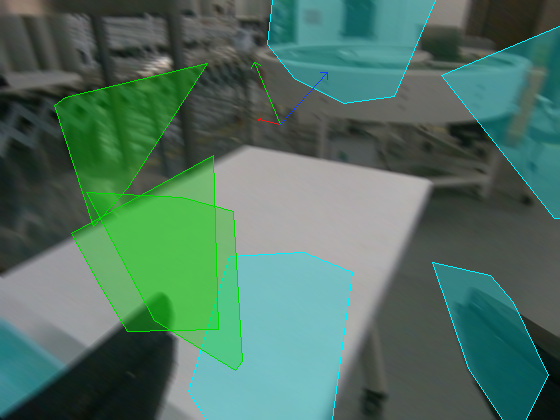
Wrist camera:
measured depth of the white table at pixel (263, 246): 56 cm
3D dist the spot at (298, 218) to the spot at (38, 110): 131 cm
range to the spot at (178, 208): 67 cm
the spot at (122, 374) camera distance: 7 cm
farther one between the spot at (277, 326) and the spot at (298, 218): the spot at (298, 218)
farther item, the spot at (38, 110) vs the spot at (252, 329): the spot at (38, 110)
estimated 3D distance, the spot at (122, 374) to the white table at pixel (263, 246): 49 cm
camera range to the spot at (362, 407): 110 cm
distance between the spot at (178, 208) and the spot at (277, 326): 35 cm
